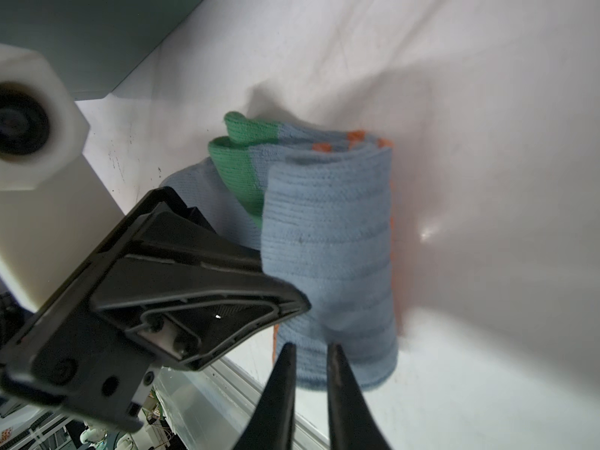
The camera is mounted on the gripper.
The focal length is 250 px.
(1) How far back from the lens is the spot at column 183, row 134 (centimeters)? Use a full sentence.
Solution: In camera coordinates, the spot at column 183, row 134 has a depth of 17.5cm.
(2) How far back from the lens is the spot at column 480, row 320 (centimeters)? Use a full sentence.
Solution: In camera coordinates, the spot at column 480, row 320 has a depth of 8.9cm.
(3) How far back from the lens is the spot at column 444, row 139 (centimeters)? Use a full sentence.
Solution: In camera coordinates, the spot at column 444, row 139 has a depth of 7.4cm.
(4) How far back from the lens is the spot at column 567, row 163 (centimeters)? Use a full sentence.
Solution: In camera coordinates, the spot at column 567, row 163 has a depth of 5.9cm.
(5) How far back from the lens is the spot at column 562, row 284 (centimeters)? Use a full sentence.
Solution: In camera coordinates, the spot at column 562, row 284 has a depth of 6.9cm.
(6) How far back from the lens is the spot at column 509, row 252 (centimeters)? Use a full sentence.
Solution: In camera coordinates, the spot at column 509, row 252 has a depth of 7.5cm.
